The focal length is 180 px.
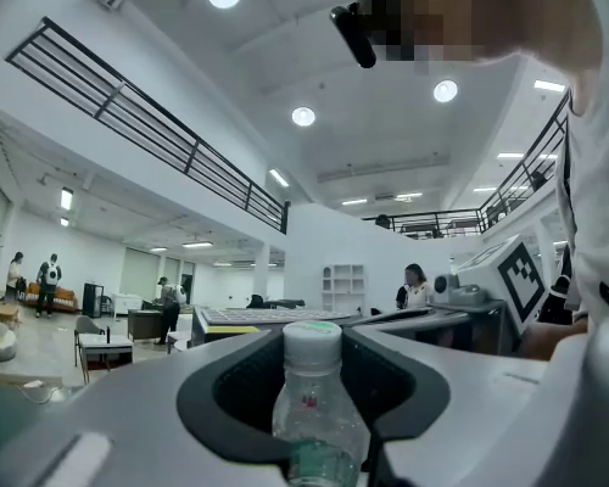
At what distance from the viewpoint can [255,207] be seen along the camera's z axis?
168.50 inches

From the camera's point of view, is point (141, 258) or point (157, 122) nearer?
point (157, 122)

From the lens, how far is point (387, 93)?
3.53 metres

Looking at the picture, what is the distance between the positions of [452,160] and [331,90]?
485.8 centimetres

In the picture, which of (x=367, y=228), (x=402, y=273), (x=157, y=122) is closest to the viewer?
(x=157, y=122)

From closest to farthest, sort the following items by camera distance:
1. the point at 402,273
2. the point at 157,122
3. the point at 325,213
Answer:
the point at 157,122
the point at 402,273
the point at 325,213

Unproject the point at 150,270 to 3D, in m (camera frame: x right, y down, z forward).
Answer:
(-5.324, 0.964, 5.317)

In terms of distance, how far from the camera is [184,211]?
2507mm

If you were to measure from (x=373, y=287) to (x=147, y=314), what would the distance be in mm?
5277

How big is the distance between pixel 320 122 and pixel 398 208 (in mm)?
5706

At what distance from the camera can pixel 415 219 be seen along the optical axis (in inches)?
225.36

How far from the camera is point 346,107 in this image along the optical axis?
411.9 cm

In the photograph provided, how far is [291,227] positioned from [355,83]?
404.9 cm

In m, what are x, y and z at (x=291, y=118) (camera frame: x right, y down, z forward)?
(-0.378, -3.493, 4.560)

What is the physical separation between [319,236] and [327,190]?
3909mm

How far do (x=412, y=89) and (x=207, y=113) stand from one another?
15.369ft

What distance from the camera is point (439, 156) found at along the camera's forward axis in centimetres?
510.8

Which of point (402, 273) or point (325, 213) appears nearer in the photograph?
point (402, 273)

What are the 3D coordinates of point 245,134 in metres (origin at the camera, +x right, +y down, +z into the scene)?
(-1.481, -2.702, 4.079)

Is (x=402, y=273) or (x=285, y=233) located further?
(x=285, y=233)

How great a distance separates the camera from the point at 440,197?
7.21 meters

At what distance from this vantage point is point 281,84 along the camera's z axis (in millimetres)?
3595

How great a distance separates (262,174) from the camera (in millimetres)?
4695
